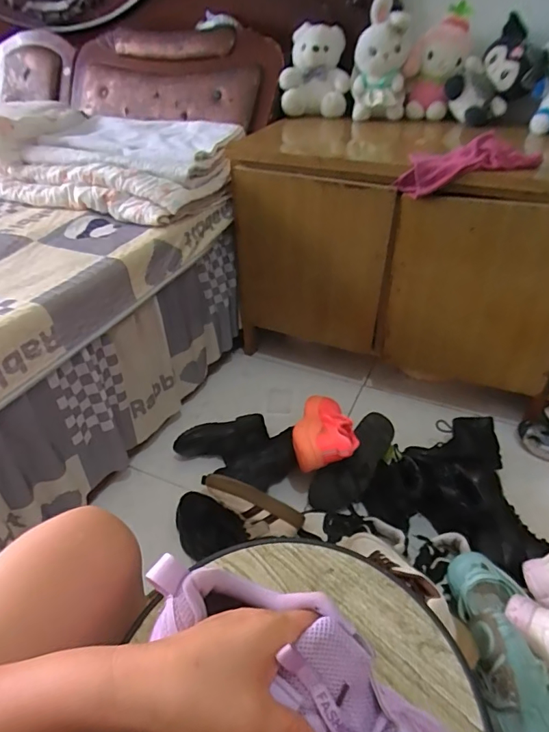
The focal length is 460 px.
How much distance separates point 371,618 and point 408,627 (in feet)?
0.098

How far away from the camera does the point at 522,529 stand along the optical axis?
0.814 metres

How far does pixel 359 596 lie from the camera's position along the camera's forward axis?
0.395 metres

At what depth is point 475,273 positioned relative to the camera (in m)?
0.909

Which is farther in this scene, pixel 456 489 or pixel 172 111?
pixel 172 111

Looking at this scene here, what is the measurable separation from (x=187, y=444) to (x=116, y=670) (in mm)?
756

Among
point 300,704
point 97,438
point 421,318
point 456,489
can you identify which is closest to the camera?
point 300,704

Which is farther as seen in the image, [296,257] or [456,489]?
[296,257]

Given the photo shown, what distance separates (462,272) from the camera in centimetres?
91.7

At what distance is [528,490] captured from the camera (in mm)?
974

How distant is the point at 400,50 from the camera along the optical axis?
1063mm

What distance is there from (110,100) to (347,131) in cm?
64.1

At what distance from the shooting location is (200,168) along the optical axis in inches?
39.12

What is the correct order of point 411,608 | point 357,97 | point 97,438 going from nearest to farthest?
1. point 411,608
2. point 97,438
3. point 357,97

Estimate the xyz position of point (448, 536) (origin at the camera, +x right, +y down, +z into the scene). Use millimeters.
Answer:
(306, 301, 810)

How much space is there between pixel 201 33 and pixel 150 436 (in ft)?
3.444

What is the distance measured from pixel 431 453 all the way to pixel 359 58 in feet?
3.073

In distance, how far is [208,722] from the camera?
230 millimetres

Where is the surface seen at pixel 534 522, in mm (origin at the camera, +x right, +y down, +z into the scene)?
(525, 315, 926)

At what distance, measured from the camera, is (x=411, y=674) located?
350 millimetres

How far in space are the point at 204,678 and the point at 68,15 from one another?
1.626 m

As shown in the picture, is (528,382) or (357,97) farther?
(357,97)

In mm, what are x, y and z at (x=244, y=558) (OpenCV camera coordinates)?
(-28, 179, 426)
